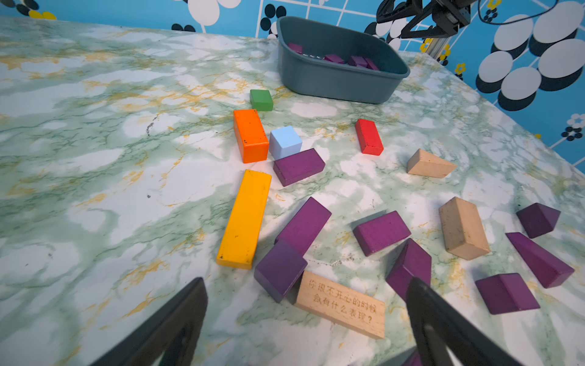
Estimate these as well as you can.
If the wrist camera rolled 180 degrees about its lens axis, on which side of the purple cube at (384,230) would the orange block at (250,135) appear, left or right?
right
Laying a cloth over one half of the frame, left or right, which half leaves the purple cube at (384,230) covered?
right
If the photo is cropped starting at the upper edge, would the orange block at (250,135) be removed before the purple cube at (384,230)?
yes
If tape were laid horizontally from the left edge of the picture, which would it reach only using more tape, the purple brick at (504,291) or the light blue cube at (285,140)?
the purple brick
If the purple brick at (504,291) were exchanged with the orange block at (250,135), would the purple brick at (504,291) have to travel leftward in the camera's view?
yes
